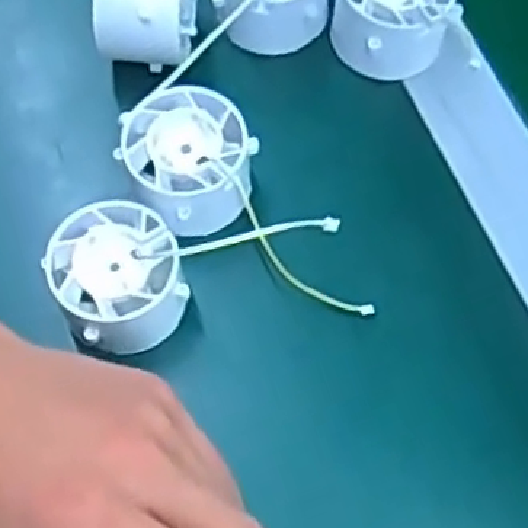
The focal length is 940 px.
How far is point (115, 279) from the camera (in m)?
0.35
